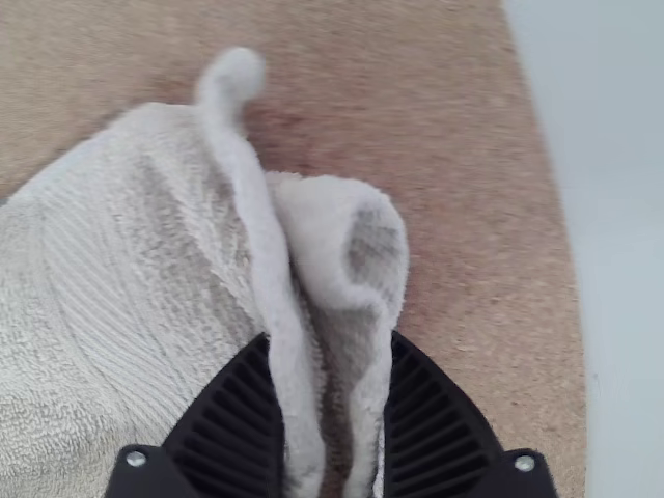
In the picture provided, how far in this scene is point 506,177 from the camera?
12.6cm

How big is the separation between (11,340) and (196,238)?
0.059m

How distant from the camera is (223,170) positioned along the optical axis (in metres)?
0.126

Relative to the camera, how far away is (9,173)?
0.132 m

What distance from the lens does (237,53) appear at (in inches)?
5.03

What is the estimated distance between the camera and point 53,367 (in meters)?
0.125

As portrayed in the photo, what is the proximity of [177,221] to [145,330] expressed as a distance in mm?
27

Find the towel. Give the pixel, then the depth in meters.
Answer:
(115, 269), 0.127 meters

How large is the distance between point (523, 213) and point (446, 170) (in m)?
0.020

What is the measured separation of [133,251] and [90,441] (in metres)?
0.050

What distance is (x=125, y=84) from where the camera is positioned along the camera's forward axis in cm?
13.0

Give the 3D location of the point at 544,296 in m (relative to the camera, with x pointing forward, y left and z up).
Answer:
(0.125, -0.047, -0.008)

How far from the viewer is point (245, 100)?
129mm

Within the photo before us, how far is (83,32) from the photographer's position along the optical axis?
0.132 metres

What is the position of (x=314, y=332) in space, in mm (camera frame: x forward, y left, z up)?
(126, 5, -16)
